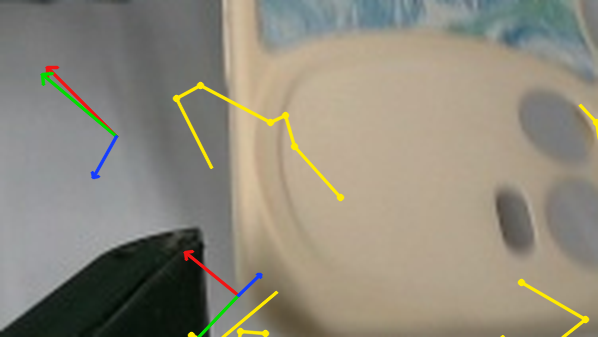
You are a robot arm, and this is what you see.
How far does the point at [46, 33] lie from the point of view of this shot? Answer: 12.1 in
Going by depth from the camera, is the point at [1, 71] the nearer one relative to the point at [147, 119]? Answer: no
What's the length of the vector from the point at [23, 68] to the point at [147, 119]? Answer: 2.7 in
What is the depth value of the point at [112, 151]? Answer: 10.4 in
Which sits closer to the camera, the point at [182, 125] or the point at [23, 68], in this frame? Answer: the point at [182, 125]
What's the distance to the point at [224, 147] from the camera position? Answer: 9.7 in
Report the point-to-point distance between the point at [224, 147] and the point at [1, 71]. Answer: 4.4 in
